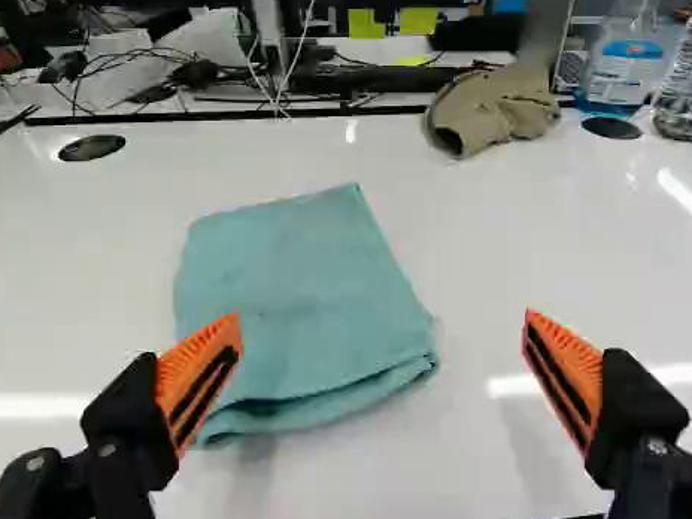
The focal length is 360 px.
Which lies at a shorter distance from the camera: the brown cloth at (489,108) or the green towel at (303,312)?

The green towel.

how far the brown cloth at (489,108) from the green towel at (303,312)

Around 455 millimetres.

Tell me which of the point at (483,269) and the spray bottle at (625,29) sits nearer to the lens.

The point at (483,269).

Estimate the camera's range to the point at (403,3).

Around 646 millimetres.

